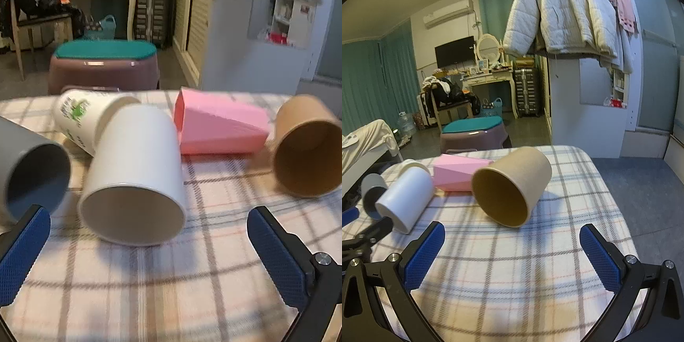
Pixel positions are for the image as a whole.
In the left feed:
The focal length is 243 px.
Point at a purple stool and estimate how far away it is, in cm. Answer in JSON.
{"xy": [104, 69], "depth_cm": 61.5}
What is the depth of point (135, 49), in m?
0.683
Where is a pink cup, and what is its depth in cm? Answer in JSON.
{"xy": [216, 126], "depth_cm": 22.1}
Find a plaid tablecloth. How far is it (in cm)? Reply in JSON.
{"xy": [157, 294], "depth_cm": 14.0}
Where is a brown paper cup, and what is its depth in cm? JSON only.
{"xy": [310, 146], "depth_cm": 24.8}
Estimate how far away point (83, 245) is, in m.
0.168
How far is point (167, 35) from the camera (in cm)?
219.0
